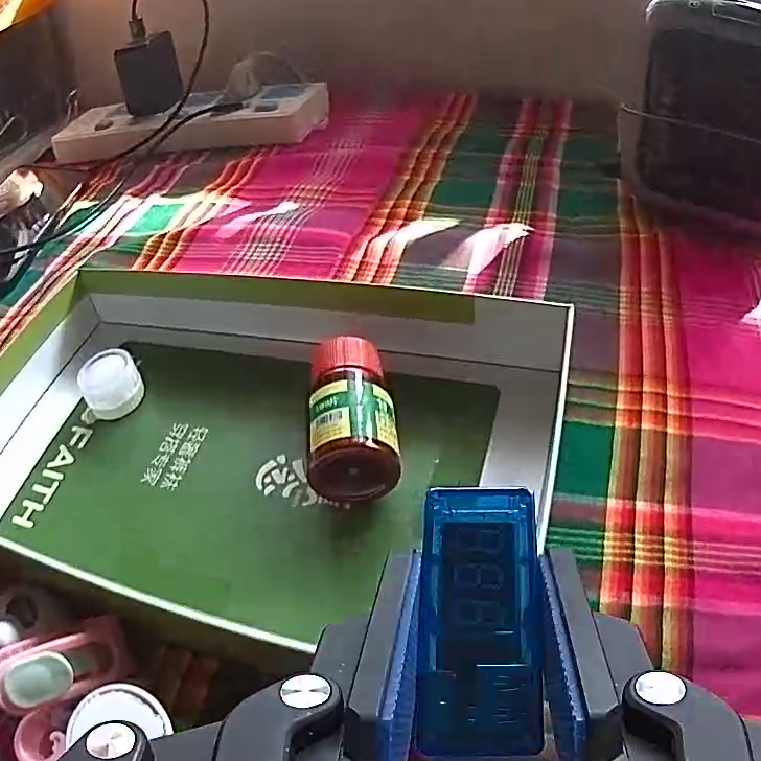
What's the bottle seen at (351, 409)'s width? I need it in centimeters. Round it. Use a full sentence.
Edge to edge, the bottle seen at (351, 409) spans 3 cm.
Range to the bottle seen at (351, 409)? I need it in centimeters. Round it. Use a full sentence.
From where the picture was taken, the bottle seen at (351, 409) is about 21 cm away.
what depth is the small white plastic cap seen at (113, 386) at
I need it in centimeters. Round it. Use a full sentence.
In this image, the depth of the small white plastic cap seen at (113, 386) is roughly 24 cm.
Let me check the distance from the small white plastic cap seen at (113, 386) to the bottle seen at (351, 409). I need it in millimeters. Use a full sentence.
The real-world distance between the small white plastic cap seen at (113, 386) and the bottle seen at (351, 409) is approximately 117 mm.
